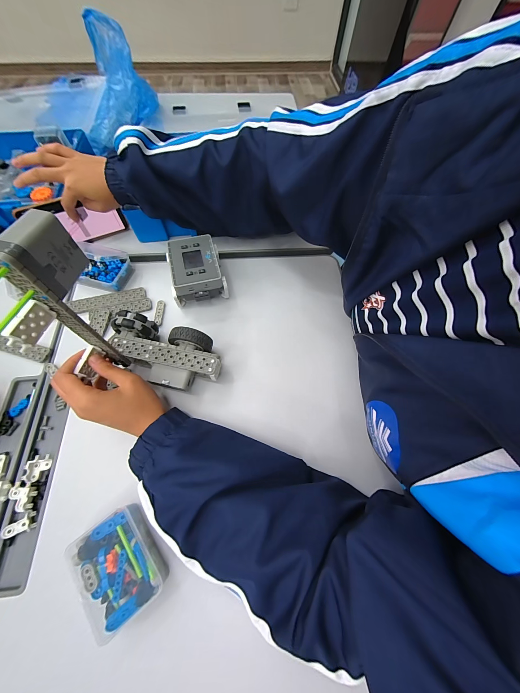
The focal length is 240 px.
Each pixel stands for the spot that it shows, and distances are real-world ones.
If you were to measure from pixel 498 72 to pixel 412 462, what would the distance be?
0.259 metres

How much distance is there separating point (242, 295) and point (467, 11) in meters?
1.527

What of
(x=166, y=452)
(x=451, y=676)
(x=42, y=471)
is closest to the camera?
(x=451, y=676)

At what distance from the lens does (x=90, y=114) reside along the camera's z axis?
60.4cm

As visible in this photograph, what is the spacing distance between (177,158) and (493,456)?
0.484m

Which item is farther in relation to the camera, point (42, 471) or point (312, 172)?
point (42, 471)

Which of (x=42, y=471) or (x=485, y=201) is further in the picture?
(x=42, y=471)

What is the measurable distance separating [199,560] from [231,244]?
19.29 inches

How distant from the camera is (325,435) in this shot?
0.333 metres

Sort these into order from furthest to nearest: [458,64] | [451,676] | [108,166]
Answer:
[108,166]
[458,64]
[451,676]

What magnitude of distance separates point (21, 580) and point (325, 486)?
35.5 cm

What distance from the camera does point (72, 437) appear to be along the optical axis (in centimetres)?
32.4

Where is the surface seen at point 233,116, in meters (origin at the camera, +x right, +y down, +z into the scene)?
(-0.077, -0.677, 0.694)

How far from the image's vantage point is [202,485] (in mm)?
246

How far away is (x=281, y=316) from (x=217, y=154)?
253 millimetres

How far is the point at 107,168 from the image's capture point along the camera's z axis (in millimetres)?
365

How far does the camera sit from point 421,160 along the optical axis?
0.163 m

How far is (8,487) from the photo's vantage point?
0.290 m

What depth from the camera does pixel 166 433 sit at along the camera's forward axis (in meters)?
0.276

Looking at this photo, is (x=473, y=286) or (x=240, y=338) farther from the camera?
(x=240, y=338)

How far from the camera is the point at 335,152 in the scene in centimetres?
24.6

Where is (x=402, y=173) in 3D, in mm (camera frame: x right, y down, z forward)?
(103, -126, 170)

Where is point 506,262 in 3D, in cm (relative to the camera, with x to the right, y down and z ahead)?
(15.0, -5.1, 14.3)
